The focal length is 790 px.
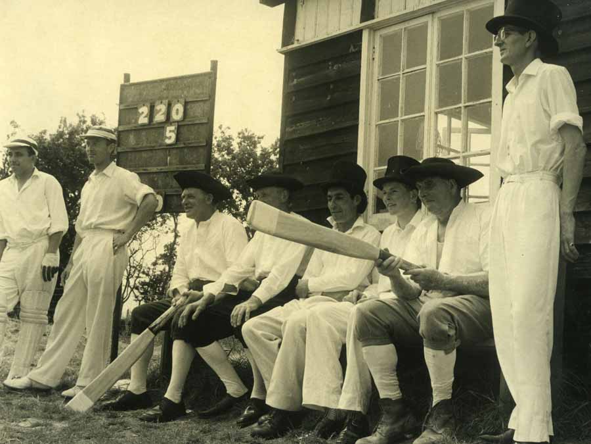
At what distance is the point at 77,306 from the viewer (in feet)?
21.2

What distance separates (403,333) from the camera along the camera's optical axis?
429 cm

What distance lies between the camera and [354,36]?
6.68 meters

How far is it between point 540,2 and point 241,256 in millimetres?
2863

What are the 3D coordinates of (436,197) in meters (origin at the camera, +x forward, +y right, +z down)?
(4.59, 0.82, -0.14)

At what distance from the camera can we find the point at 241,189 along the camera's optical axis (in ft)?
62.8

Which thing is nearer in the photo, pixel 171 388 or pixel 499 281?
pixel 499 281

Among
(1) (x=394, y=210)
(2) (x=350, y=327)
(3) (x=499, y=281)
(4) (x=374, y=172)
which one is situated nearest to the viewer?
(3) (x=499, y=281)

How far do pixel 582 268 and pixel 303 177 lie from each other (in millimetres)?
2745

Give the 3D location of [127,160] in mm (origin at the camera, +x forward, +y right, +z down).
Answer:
(8125, -1723, -627)

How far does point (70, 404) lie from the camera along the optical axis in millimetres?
5438

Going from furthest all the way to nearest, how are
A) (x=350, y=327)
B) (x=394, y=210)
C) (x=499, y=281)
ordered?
(x=394, y=210)
(x=350, y=327)
(x=499, y=281)

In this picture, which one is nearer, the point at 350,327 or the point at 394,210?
the point at 350,327

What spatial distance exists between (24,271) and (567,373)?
4341 millimetres

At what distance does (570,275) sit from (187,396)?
2.94 meters

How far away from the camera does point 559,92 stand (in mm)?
3725

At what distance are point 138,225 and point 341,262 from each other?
1985 millimetres

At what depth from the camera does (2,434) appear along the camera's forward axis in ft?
15.3

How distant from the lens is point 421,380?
16.0 feet

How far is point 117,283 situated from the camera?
21.2ft

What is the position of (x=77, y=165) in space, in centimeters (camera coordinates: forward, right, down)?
(1783, -492, -127)

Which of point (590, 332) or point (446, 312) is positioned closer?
point (446, 312)

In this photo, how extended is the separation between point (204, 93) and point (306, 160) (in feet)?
4.62
